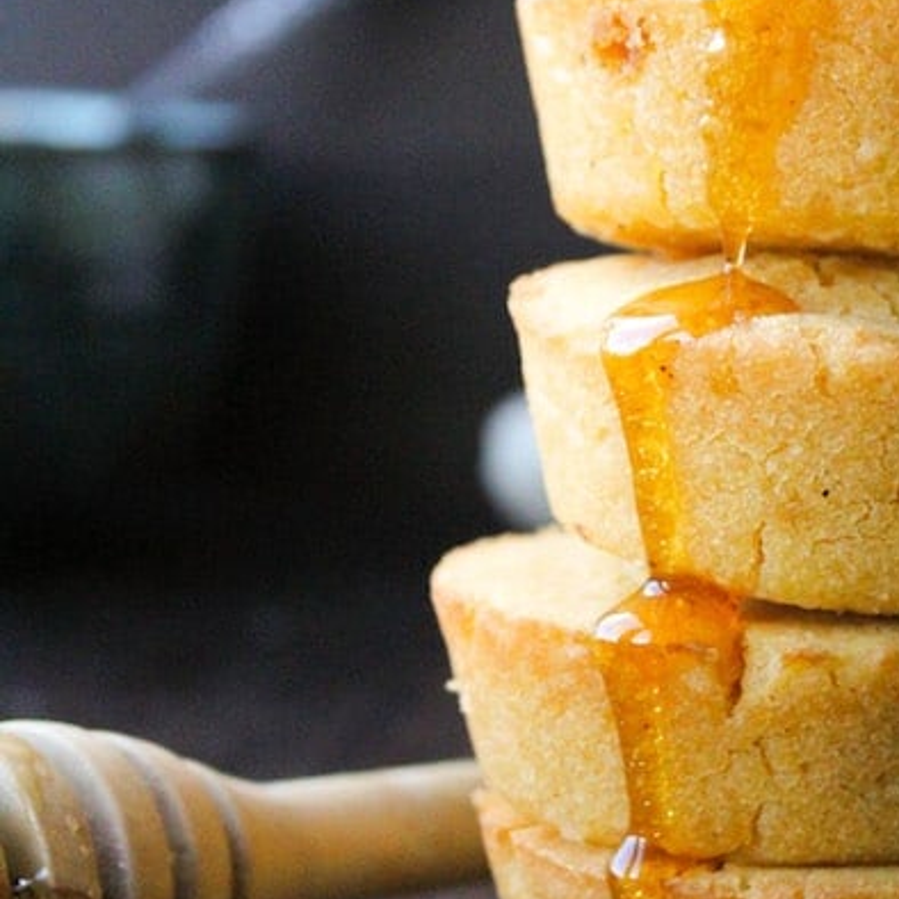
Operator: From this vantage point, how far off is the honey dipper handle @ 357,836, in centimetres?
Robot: 34.6 centimetres.
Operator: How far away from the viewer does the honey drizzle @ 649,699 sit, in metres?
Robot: 0.303 metres.
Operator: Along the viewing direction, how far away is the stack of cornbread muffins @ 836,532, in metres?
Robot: 0.298 metres.
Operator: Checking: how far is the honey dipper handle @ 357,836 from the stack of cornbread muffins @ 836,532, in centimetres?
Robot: 7.7 centimetres.
